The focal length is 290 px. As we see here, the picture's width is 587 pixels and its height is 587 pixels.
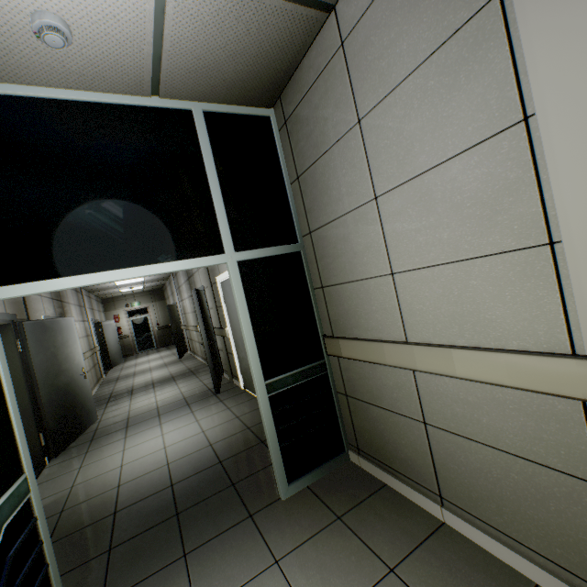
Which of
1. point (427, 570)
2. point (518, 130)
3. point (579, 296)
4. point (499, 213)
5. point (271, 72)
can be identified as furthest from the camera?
point (271, 72)

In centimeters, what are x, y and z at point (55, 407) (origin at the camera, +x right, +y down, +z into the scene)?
(-363, 174, 448)

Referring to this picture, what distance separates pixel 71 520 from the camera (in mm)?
2756

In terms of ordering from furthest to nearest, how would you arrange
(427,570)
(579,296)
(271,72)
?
(271,72) → (427,570) → (579,296)

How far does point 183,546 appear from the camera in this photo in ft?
7.07

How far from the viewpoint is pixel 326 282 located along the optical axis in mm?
2498

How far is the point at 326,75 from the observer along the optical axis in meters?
1.99

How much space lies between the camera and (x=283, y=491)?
7.88 ft

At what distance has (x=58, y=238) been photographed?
1887 mm

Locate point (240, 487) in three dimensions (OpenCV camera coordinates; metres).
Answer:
(-0.48, 1.77, 2.68)

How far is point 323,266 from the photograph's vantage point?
249 centimetres

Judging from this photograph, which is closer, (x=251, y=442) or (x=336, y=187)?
(x=336, y=187)

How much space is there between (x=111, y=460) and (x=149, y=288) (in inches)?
510

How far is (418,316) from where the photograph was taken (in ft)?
5.73

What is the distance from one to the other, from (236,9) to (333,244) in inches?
60.2

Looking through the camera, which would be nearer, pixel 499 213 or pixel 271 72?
pixel 499 213

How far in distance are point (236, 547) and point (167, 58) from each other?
3.31m

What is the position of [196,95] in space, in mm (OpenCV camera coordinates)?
(-751, -1535, 2279)

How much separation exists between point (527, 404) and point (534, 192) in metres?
0.92

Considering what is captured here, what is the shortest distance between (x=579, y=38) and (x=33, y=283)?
2.75 metres

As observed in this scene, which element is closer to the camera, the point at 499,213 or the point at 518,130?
the point at 518,130

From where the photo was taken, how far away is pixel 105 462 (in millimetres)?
3795

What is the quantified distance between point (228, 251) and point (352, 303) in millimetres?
1063
